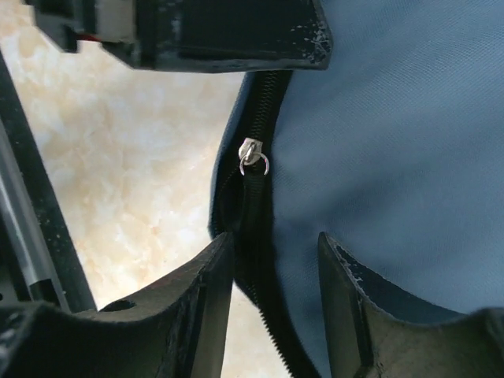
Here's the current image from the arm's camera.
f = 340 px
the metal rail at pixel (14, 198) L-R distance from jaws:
Left by 22.6 cm.
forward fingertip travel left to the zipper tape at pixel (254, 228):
0.6 cm.
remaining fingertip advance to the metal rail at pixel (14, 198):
10.0 cm.
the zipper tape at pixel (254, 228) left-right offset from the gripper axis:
Left by 1.0 cm.
